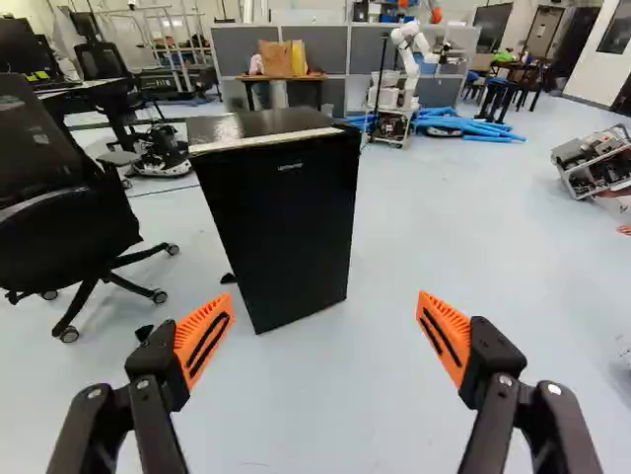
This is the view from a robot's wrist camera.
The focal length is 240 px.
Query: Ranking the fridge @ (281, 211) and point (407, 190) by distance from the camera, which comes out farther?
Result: point (407, 190)
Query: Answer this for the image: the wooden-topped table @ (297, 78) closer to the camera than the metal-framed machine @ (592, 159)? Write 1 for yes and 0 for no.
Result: 0
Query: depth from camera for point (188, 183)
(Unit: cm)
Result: 217.4
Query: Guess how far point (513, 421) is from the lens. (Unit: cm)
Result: 8.9
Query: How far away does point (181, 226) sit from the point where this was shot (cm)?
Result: 165.4
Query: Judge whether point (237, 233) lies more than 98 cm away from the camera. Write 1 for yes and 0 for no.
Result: 0
